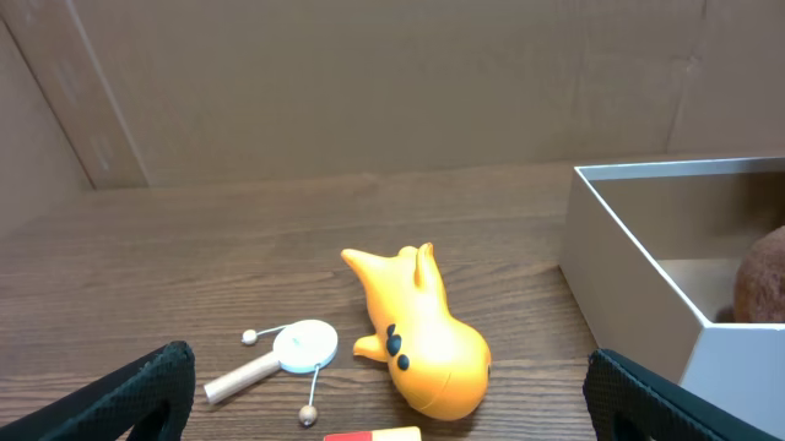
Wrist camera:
To carry something from the yellow toy over to the rattle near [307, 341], which direction in the camera image does the arm travel, right or left?
Left.
Starting above the yellow toy, does the gripper need to move right in the image to reach the rattle?
No.
